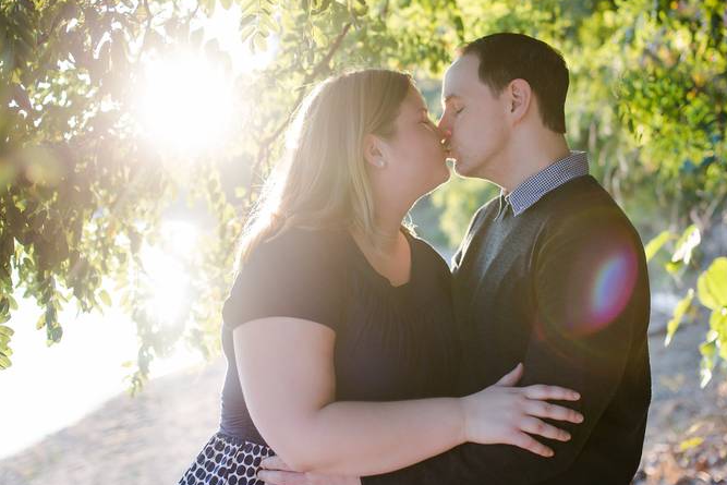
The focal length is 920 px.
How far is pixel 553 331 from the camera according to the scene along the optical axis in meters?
2.11

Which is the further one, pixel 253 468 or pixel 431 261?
pixel 431 261

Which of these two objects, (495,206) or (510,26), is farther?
(510,26)

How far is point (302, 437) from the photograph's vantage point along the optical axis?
2.00m

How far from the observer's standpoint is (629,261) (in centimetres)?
218

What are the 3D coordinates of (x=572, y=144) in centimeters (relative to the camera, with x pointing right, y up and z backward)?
(262, 123, -1150)

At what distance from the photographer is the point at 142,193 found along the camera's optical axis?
11.4ft

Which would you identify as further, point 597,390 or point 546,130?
point 546,130

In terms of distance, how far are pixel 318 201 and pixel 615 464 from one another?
1002 millimetres

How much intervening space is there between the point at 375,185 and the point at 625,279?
672 millimetres

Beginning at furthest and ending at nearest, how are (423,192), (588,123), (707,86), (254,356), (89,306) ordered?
(588,123)
(707,86)
(89,306)
(423,192)
(254,356)

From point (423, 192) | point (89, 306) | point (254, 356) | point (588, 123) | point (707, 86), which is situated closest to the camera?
point (254, 356)

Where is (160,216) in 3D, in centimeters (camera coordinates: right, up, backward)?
(-85, 11, -382)

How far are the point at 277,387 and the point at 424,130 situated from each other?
85 centimetres

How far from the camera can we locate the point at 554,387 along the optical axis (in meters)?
2.06

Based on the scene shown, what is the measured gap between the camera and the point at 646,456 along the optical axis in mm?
7827

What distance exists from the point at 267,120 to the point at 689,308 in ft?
6.65

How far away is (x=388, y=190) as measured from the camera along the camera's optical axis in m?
2.41

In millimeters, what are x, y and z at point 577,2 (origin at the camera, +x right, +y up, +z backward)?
(2169, 2435, -9252)

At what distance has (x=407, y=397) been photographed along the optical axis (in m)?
2.21

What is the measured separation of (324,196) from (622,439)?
974mm

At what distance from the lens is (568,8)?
9.08m

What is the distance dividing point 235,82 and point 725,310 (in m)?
2.14
